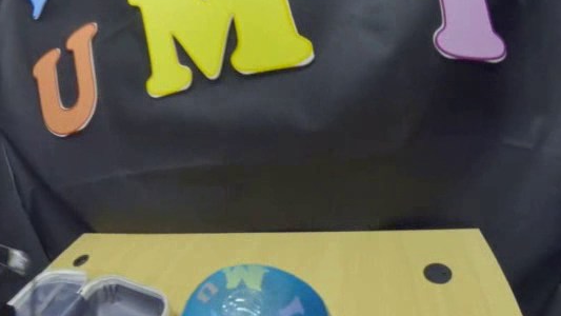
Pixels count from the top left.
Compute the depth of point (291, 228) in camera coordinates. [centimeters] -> I'd say 78.2 centimeters.
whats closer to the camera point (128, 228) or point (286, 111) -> It looks like point (286, 111) is nearer.
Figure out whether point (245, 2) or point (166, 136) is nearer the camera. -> That would be point (245, 2).
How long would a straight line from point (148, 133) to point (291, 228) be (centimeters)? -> Looks like 41.6 centimeters.
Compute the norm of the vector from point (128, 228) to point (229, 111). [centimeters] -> They're about 48.1 centimeters apart.
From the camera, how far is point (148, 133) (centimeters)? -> About 77.6 centimeters.
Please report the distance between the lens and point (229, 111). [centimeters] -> 70.8 centimeters from the camera.
